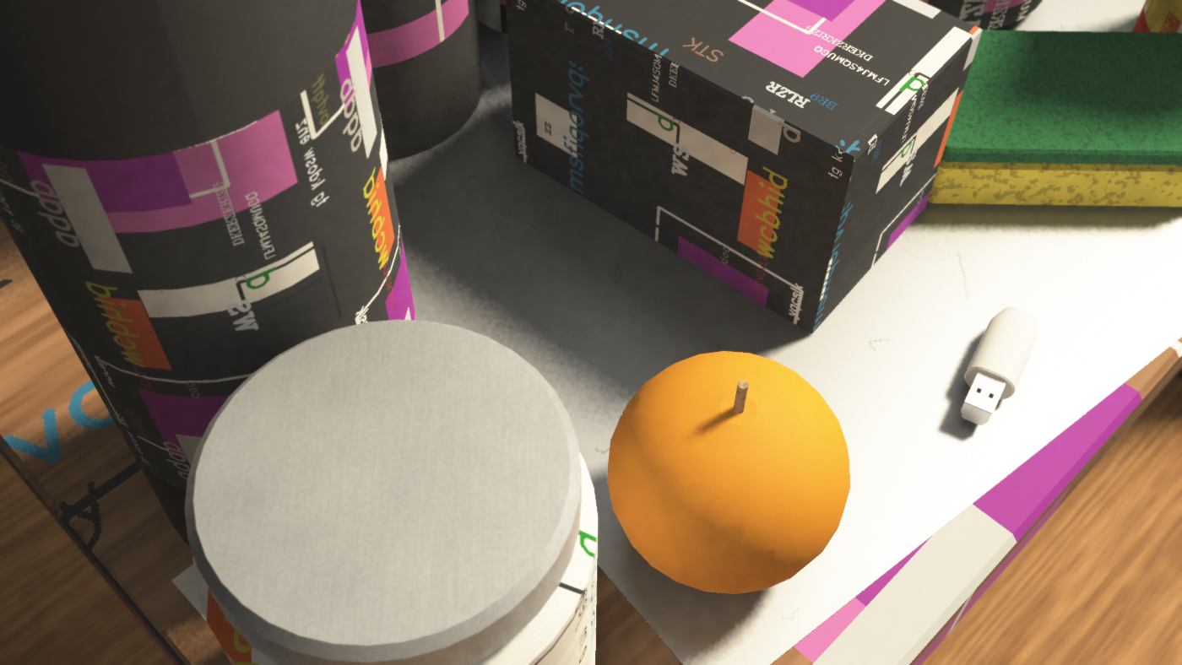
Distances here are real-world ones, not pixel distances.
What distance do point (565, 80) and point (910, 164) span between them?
0.341 ft

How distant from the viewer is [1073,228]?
39.0 cm

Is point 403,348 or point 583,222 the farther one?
point 583,222

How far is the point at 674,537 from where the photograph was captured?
11.03 inches

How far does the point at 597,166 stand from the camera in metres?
0.380

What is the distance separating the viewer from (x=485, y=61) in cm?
43.8

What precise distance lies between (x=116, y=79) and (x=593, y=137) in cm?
20.2

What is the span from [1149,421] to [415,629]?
138.7 centimetres

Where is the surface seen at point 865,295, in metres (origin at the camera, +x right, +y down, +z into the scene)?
(0.084, -0.011, 0.373)

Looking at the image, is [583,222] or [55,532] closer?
[583,222]

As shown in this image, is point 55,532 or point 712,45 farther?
point 55,532

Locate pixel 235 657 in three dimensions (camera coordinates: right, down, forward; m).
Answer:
(-0.063, 0.057, 0.215)

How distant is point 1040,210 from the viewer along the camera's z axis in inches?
15.54

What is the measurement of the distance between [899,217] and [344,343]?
0.203m

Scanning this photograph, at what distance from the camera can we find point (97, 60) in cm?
18.1

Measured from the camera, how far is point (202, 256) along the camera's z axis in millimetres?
217

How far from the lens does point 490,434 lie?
8.69 inches
